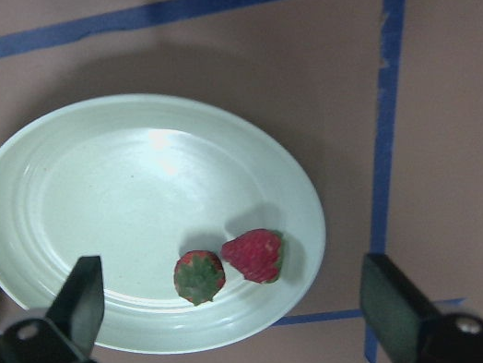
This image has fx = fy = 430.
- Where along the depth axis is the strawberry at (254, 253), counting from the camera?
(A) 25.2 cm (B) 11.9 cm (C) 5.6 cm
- (A)
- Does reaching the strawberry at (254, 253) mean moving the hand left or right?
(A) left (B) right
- (B)
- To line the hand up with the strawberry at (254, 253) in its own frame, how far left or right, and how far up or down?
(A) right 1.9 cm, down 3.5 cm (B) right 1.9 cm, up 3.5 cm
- (A)
